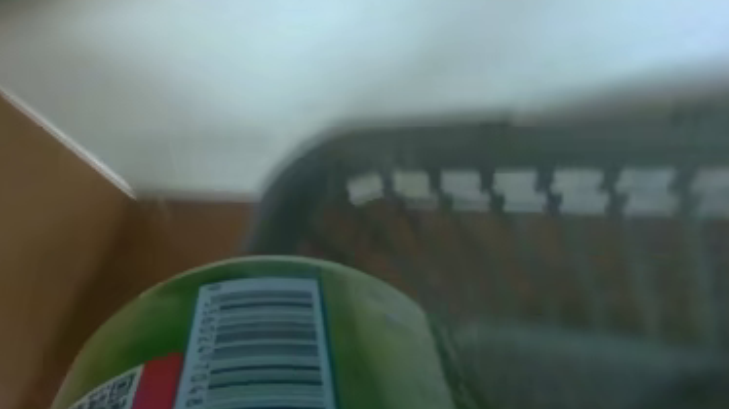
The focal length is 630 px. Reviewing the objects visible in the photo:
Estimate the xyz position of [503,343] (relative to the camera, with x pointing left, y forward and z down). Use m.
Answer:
(-0.108, 0.511, 0.110)

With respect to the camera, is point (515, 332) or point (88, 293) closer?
point (515, 332)

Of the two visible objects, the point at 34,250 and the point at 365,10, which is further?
the point at 34,250

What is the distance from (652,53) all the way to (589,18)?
0.167 feet

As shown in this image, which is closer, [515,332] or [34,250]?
[515,332]

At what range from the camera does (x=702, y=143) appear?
34.5 centimetres

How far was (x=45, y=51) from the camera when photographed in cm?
73.1

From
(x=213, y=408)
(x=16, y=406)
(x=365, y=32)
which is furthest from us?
(x=16, y=406)

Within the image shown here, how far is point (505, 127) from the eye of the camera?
1.248 ft

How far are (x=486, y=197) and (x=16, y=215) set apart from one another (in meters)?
0.781

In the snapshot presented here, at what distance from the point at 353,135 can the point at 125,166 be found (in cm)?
64.9

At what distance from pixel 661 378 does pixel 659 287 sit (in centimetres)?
9.7

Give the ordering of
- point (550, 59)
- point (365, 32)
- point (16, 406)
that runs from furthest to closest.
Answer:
point (16, 406) → point (365, 32) → point (550, 59)

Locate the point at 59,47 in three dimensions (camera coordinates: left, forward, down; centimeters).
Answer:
(35.9, 71.1, -18.5)

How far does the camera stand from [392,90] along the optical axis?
1.931ft

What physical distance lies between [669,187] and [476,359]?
220 mm

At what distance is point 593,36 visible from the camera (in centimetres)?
46.1

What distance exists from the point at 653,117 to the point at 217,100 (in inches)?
19.05

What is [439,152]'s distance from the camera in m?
0.401

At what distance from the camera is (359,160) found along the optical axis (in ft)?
1.485

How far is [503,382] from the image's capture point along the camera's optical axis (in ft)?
1.770

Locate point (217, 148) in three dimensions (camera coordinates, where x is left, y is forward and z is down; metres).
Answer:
(0.193, 0.811, -0.072)

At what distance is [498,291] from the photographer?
45.6 centimetres
